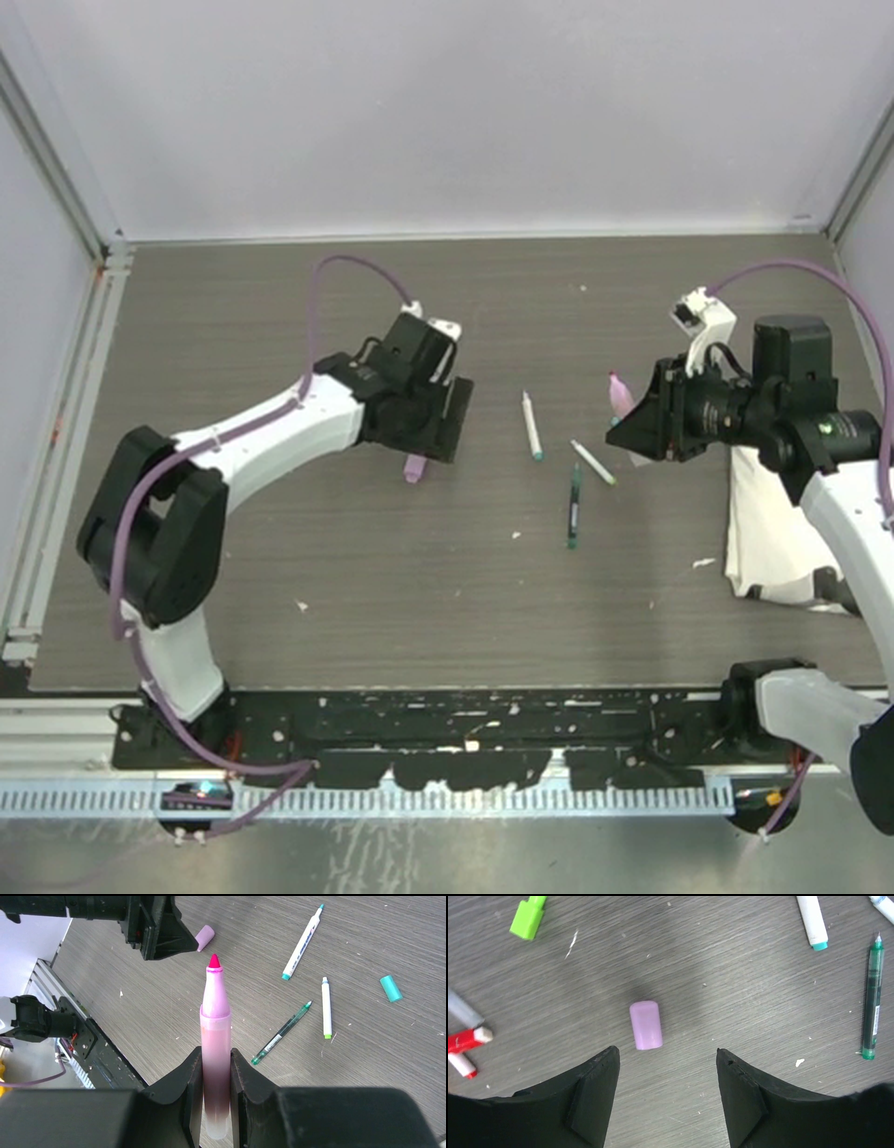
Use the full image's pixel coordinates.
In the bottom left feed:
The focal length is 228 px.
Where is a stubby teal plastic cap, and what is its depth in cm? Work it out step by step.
Location: (390, 988)
Edge pixels: (384, 976), (396, 1000)
Size in the image = √((396 − 384)² + (1000 − 976)²) = 27 px
True size ≈ 3.1 cm
Distance = focal length × true size / size in the image = 228 × 3.1 / 27 = 26.2 cm
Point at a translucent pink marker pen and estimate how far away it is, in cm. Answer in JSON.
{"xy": [216, 1006], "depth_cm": 9.9}
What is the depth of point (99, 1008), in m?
0.539
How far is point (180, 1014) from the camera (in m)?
0.419
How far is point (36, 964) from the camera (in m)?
0.707
